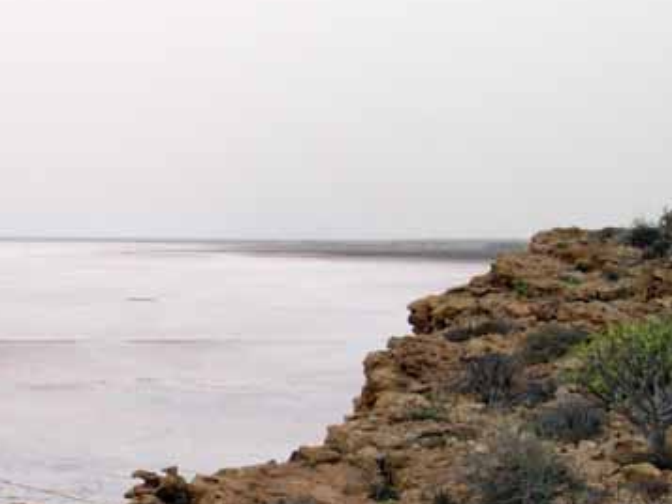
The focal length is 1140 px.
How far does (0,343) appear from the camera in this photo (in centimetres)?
3127

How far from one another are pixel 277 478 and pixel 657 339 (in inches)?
128

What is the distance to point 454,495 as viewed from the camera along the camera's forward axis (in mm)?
7916

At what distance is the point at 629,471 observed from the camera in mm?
8259

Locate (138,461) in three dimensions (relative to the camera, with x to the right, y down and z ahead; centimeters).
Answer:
(-270, 289, 1531)

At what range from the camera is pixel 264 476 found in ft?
27.3

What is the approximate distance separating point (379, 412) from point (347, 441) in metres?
1.44

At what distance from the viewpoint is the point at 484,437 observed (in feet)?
31.0

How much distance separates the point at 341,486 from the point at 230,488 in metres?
1.01

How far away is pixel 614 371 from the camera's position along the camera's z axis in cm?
937

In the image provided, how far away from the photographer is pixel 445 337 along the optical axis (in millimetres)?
15138

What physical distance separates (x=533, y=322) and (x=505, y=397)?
417 centimetres

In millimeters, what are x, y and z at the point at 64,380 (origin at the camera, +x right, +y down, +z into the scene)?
(-5742, 2744, 23597)

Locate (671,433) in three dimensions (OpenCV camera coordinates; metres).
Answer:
(2.58, 1.44, 9.43)

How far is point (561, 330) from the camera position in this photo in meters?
13.4

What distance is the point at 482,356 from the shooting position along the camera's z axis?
41.6 ft

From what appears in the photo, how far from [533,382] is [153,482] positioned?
194 inches
